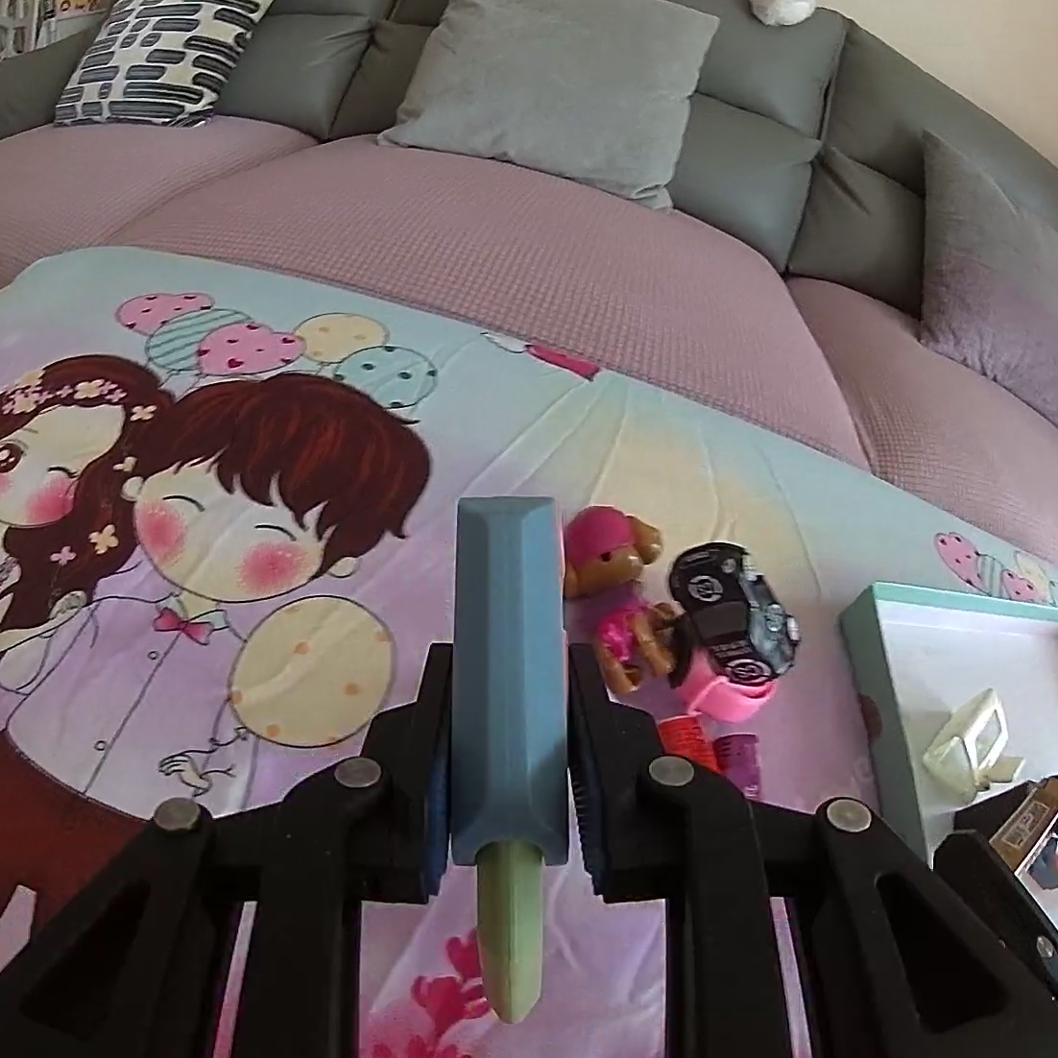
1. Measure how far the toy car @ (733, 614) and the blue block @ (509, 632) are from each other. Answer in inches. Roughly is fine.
5 in
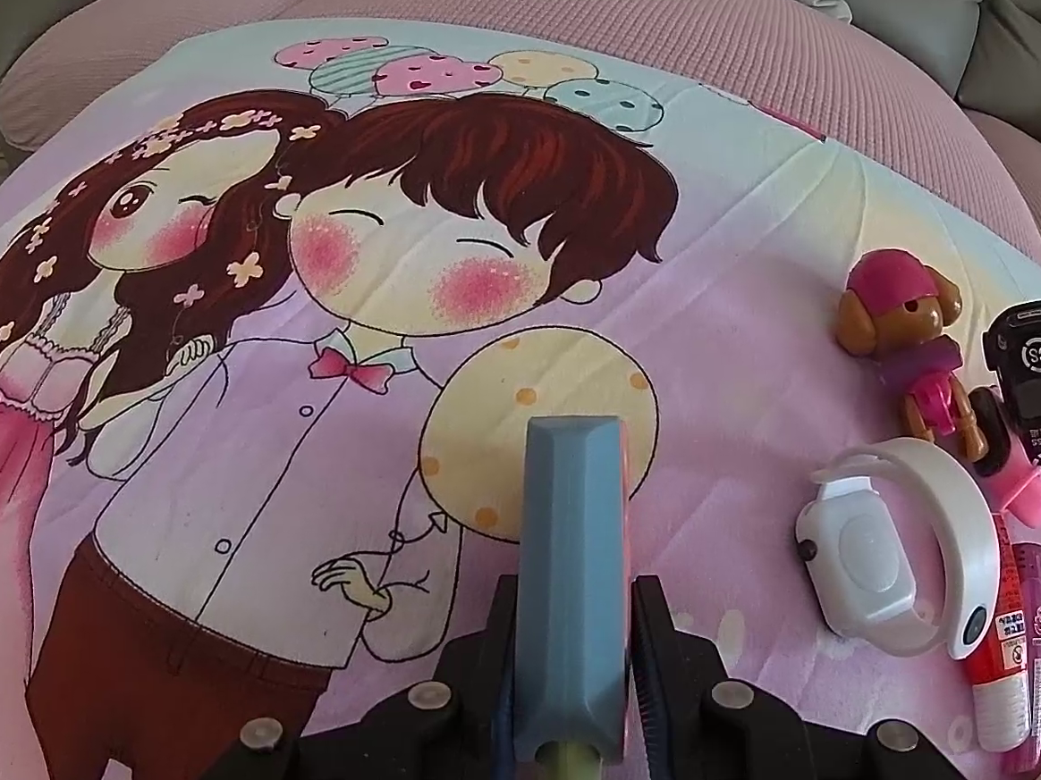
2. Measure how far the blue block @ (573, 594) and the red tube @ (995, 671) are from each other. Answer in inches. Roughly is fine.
5 in
